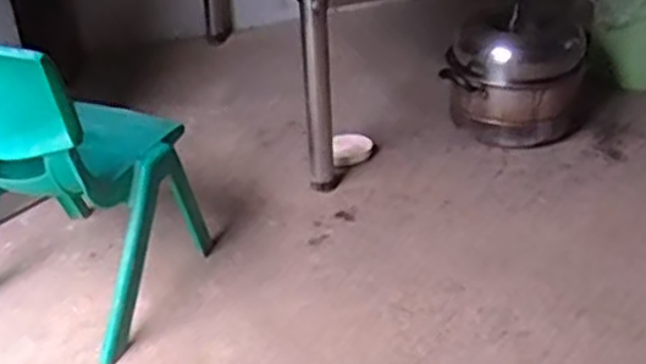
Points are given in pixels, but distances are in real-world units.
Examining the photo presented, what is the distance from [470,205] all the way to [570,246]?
237mm

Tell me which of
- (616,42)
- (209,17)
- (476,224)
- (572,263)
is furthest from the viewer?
(209,17)

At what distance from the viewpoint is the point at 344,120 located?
183.7 centimetres

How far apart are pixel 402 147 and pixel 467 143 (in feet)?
0.487

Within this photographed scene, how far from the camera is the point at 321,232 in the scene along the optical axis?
1.549 m

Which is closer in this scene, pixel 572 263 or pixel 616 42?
pixel 572 263

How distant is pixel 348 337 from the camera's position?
1282 mm

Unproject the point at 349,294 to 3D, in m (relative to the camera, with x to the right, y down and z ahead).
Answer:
(0.045, 0.190, 1.383)

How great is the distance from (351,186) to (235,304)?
43.5 cm

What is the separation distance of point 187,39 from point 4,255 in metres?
1.065

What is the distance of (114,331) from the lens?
4.043 ft

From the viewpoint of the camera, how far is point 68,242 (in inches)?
60.39

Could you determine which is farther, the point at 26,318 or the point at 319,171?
the point at 319,171

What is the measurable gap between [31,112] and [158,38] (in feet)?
4.324

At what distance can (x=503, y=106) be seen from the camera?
1.734 metres

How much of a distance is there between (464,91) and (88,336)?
90.8 centimetres

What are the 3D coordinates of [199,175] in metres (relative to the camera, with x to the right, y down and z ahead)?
(-0.259, -0.014, 1.710)

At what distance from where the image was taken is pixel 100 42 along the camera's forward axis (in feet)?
7.367

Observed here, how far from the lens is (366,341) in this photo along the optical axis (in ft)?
4.186

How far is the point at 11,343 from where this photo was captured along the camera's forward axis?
1.295m

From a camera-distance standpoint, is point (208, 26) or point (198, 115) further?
point (208, 26)

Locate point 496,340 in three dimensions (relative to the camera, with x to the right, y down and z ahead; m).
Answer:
(0.264, 0.242, 1.272)

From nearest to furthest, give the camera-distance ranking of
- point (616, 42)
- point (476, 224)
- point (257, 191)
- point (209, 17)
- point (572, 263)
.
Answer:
1. point (572, 263)
2. point (476, 224)
3. point (257, 191)
4. point (616, 42)
5. point (209, 17)
